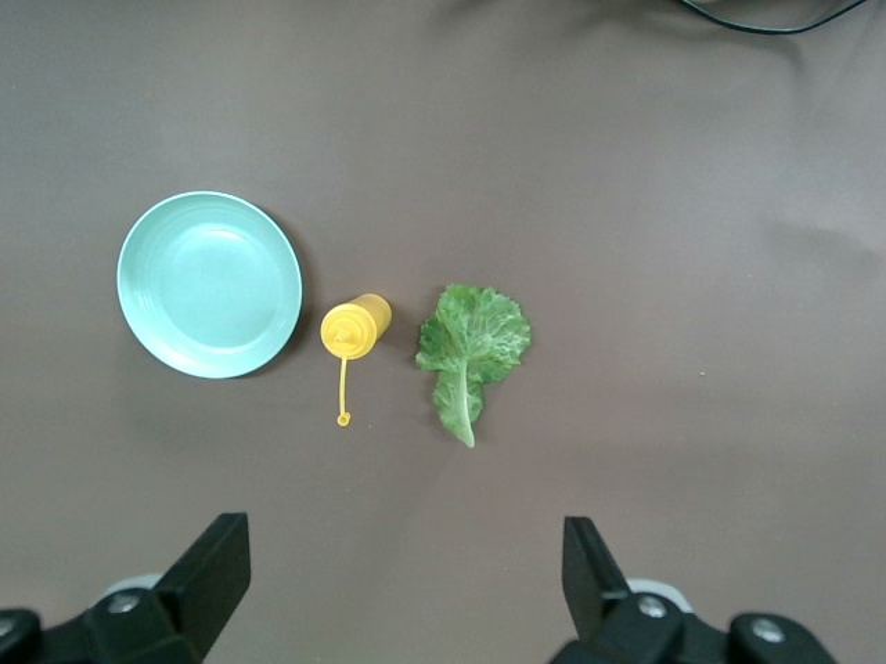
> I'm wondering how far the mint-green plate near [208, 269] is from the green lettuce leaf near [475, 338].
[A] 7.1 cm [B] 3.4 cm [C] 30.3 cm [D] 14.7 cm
[C] 30.3 cm
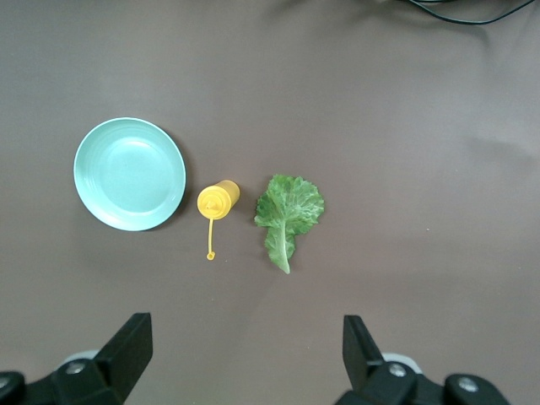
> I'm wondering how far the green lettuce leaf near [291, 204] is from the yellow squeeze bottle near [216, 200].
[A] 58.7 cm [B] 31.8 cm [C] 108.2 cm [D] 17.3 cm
[D] 17.3 cm
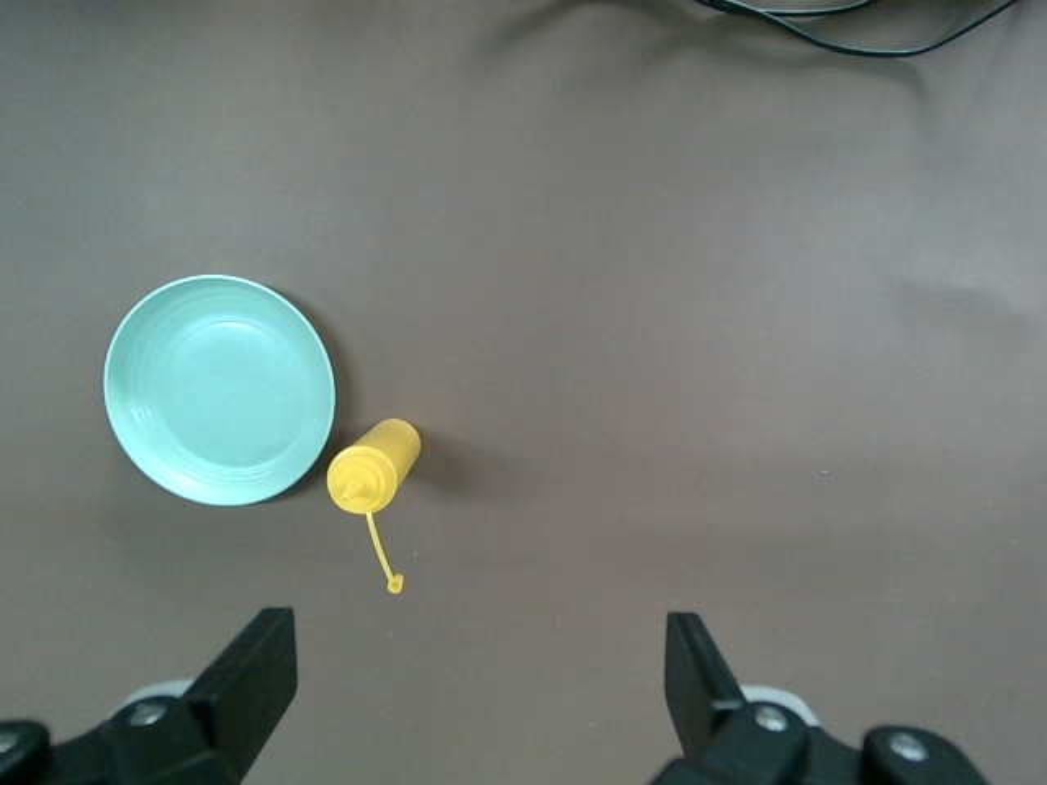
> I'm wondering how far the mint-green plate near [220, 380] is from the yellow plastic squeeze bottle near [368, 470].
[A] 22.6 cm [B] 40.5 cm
[A] 22.6 cm
